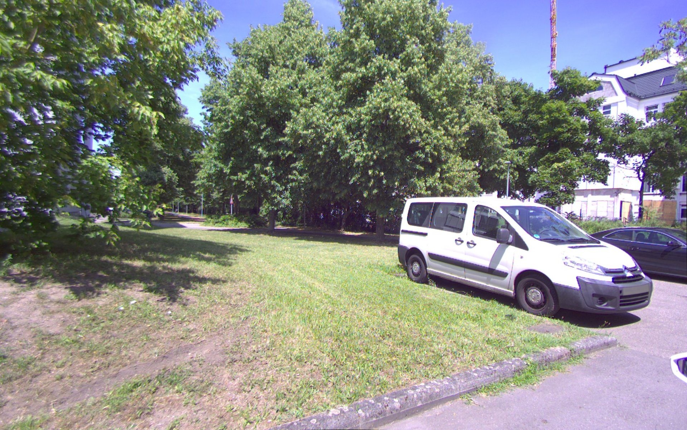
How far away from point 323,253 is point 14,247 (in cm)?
747

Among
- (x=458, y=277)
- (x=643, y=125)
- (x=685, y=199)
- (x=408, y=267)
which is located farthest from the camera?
(x=685, y=199)

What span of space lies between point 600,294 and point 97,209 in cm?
731

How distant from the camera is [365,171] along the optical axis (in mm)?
15040

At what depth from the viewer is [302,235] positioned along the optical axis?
19247 mm

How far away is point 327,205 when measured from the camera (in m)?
36.1

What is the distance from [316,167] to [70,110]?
37.4 ft

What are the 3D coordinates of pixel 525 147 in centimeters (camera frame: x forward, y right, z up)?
(2164, 1099, 410)

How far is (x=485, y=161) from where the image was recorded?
68.6ft

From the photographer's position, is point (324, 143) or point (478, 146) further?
point (478, 146)

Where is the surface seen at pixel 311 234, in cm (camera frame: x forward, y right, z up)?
(2009, -201, -95)

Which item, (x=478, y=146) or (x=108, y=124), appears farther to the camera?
(x=478, y=146)

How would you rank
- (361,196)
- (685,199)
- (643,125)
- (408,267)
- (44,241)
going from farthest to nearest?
(685,199)
(643,125)
(361,196)
(408,267)
(44,241)

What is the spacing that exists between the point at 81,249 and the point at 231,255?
254cm

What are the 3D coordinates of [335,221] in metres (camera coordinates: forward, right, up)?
(32.56, -0.94, -0.37)

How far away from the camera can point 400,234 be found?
28.4 feet

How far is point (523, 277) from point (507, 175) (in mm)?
18767

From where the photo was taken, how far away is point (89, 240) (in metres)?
6.23

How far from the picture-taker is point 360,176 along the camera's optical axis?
1489 centimetres

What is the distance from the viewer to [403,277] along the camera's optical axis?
7347mm

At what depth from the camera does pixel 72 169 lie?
5.40 meters

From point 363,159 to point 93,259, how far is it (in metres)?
11.0
